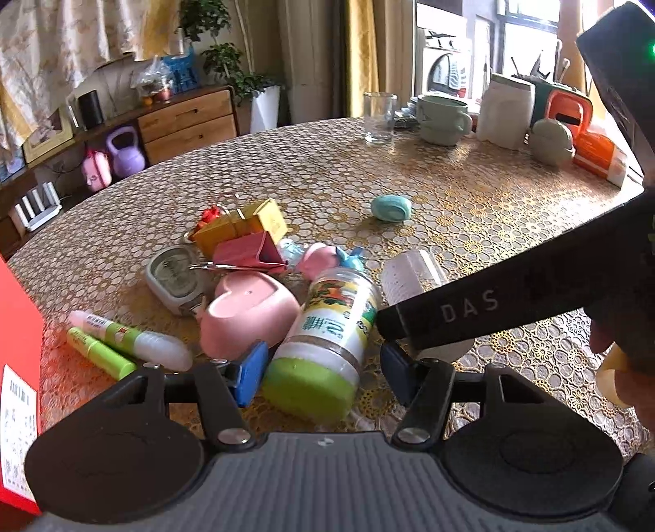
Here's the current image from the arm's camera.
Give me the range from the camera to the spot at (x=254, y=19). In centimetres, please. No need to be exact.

127 centimetres.

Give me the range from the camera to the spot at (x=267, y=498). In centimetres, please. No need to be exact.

4 centimetres.

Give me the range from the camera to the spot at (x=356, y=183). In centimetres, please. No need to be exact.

35 centimetres.

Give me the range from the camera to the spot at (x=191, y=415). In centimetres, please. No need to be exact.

15 centimetres.

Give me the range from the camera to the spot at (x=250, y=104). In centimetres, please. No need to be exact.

145 centimetres.

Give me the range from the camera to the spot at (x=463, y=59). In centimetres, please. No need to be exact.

171 centimetres.

